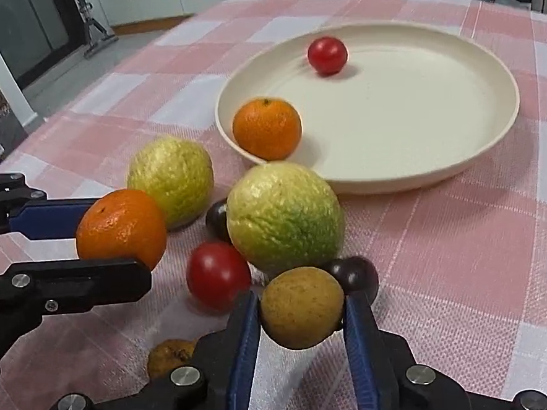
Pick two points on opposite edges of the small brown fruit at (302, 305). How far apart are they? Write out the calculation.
Actual size ≈ 2.7 cm
Edge pixels: (302, 266), (302, 349)
Apparent size = 349 − 266 = 83 px
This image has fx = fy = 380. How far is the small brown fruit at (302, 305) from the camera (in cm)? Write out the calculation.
Depth = focal length × actual size ÷ apparent size = 380 × 2.7 ÷ 83 = 12.4 cm
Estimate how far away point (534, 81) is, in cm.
24.7
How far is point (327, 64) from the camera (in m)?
0.274
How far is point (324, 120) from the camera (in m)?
0.246
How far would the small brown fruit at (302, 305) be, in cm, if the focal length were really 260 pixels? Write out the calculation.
Depth = focal length × actual size ÷ apparent size = 260 × 2.7 ÷ 83 = 8.5 cm
